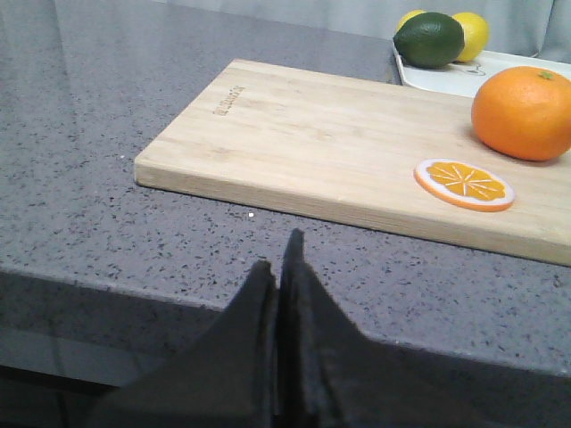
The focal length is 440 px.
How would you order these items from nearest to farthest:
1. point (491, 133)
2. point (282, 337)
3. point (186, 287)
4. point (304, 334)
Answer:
point (304, 334) < point (282, 337) < point (186, 287) < point (491, 133)

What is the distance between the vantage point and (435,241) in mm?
245

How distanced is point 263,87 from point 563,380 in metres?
0.298

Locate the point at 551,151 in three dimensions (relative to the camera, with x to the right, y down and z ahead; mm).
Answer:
(183, -30, 304)

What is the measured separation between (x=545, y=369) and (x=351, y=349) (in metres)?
0.145

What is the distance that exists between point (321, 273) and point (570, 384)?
11.1cm

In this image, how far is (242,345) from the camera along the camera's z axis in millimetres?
76

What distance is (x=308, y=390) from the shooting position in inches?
2.83

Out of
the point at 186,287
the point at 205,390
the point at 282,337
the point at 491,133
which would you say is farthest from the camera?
the point at 491,133

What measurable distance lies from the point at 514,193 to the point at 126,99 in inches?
11.80

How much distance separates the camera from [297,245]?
12.5 cm

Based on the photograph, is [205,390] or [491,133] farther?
[491,133]

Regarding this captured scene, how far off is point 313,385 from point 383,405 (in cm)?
1.4

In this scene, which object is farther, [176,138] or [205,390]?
[176,138]

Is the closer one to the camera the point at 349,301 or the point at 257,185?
the point at 349,301

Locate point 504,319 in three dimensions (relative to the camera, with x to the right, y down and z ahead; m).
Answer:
(0.099, 0.057, 0.200)

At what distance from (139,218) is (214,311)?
0.075m

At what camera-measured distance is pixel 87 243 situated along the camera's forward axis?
0.209m

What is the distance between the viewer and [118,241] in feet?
0.698

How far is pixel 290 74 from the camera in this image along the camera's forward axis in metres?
0.429

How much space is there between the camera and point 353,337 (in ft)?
0.268

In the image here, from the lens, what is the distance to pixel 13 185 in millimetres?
242

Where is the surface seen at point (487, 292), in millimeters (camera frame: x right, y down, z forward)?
(98, 48, 214)
